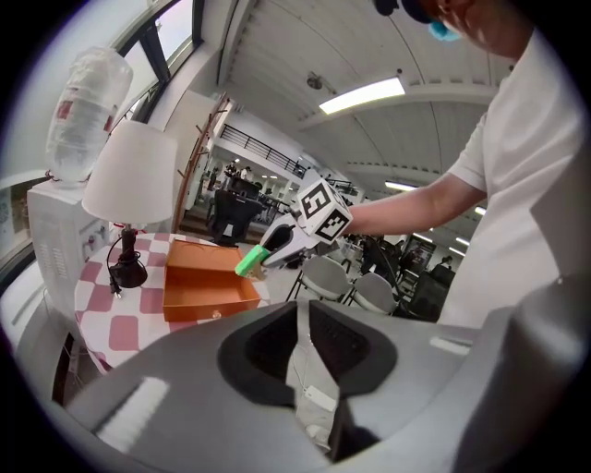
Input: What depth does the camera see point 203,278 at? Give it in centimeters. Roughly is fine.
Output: Point 203,278 is at a depth of 35 centimeters.
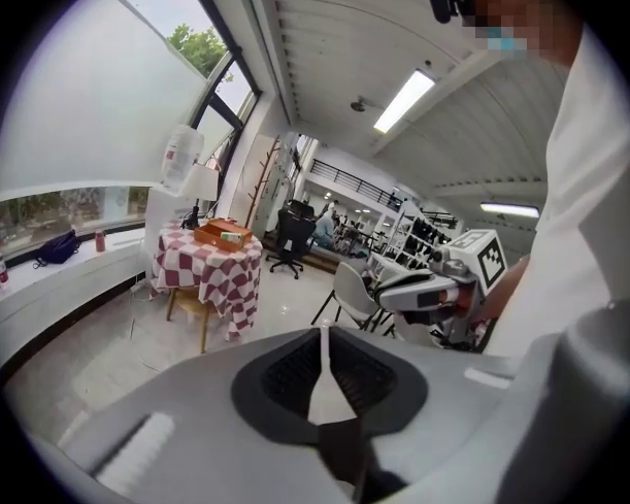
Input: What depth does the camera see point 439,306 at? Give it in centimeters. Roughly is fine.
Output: Point 439,306 is at a depth of 16 centimeters.
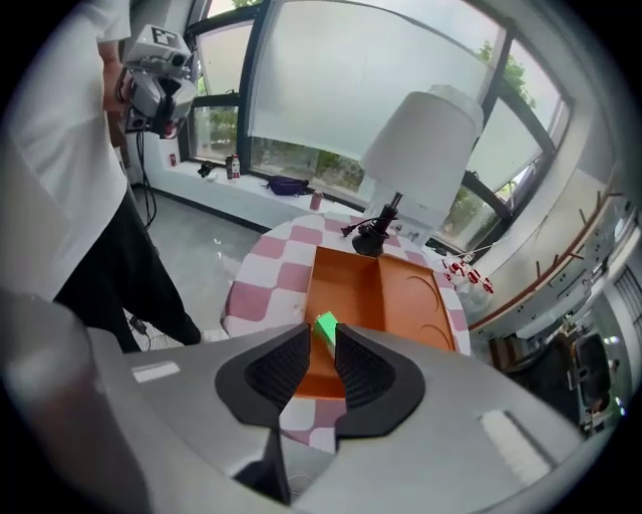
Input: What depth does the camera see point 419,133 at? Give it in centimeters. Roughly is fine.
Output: Point 419,133 is at a depth of 17 centimeters.
